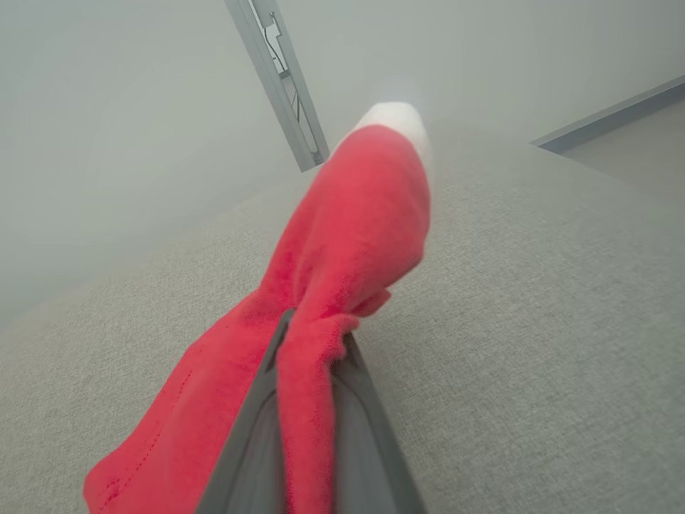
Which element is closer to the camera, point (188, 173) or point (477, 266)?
point (477, 266)

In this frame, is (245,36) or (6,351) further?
(245,36)

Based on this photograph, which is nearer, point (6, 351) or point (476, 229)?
point (476, 229)

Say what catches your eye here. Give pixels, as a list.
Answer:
- red cloth [343, 263]

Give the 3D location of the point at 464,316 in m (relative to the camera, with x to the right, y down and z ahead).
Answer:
(0.066, 0.033, 0.200)

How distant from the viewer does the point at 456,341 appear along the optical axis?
190 millimetres

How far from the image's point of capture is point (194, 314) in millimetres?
268

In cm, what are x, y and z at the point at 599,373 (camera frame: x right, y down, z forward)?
(11.4, 5.2, 16.2)

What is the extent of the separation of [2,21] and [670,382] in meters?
0.801

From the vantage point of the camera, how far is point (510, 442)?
149 millimetres

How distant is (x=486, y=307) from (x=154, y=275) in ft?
1.016

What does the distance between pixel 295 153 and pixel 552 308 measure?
1.928 ft

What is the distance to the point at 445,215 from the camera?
273 millimetres

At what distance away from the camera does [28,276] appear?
649mm

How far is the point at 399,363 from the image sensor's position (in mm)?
188

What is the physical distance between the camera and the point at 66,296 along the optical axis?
38.9 cm

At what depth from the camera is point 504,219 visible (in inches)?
9.95
